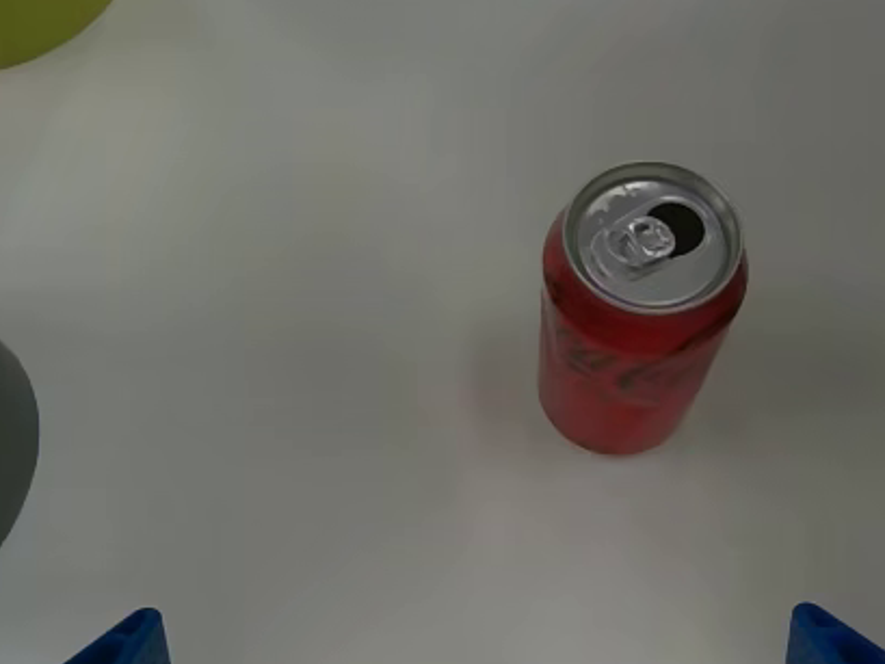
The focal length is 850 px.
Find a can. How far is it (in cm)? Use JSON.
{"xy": [637, 295], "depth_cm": 25.3}
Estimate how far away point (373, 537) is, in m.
0.351
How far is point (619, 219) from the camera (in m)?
0.262
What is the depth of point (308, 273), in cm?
40.2
